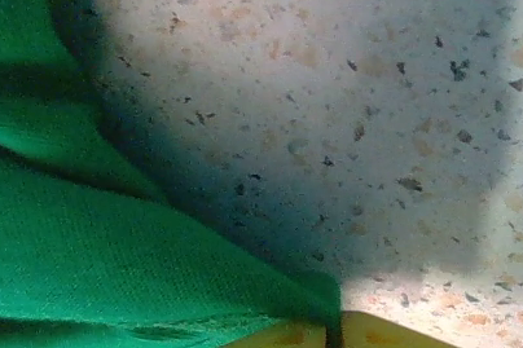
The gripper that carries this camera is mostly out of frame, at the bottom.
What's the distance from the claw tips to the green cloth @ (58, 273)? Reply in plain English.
From the fingertips, the distance to the green cloth comes to 4.8 cm.
